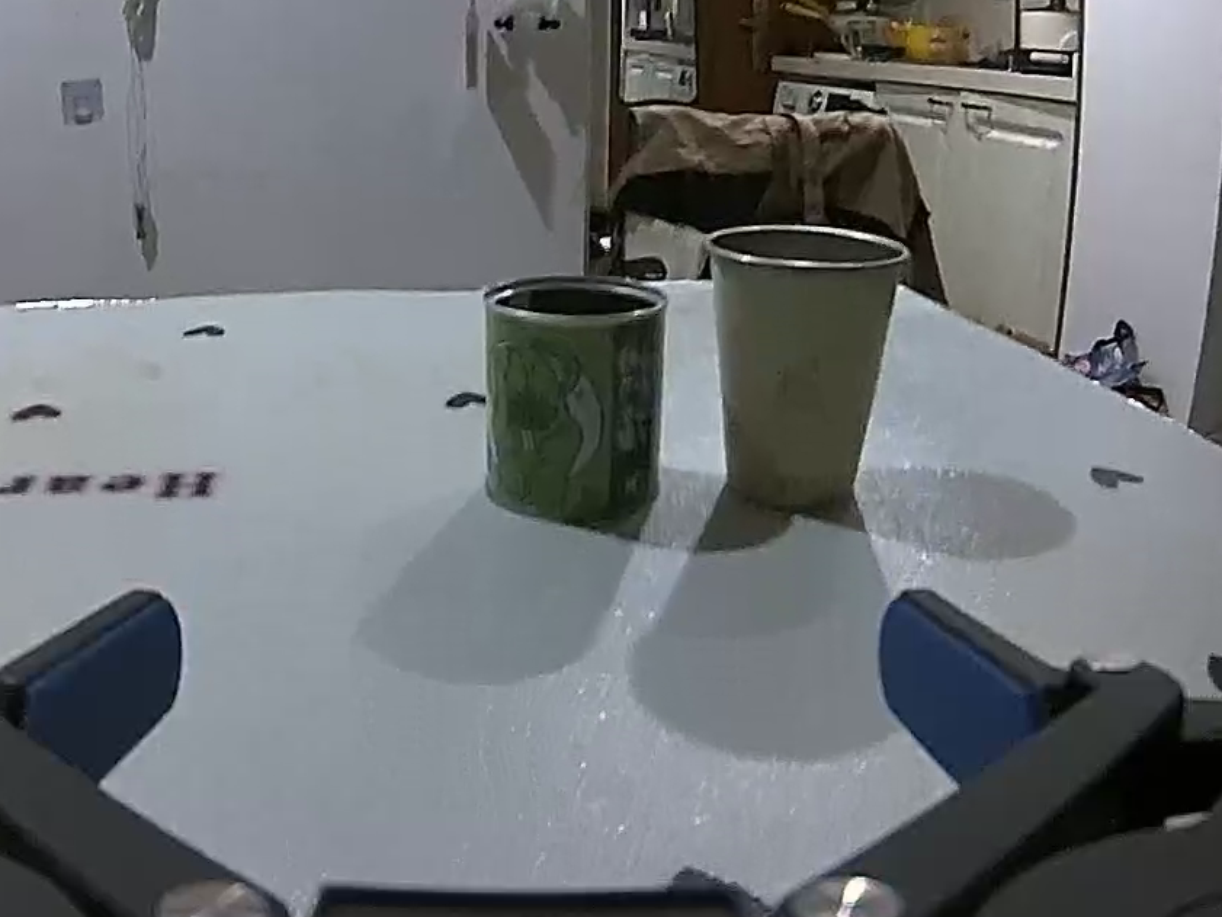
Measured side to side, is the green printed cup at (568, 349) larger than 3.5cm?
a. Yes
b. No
a
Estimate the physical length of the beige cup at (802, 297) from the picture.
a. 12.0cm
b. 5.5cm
a
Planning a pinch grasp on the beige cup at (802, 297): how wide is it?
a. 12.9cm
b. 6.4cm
b
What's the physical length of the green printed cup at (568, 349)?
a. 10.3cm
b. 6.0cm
a
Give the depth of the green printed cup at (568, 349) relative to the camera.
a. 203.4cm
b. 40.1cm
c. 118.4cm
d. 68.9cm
b
